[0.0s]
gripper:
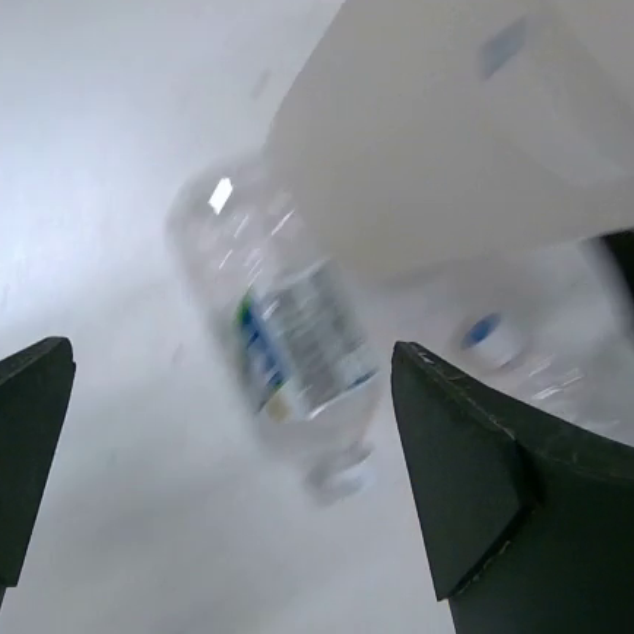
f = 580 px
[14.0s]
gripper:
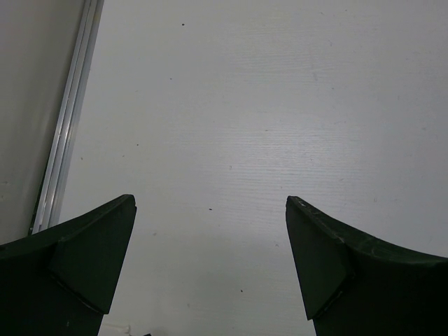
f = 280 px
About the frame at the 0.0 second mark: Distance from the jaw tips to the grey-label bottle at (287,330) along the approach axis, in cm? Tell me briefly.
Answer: 9.5 cm.
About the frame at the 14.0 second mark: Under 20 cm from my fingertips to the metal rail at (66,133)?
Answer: No.
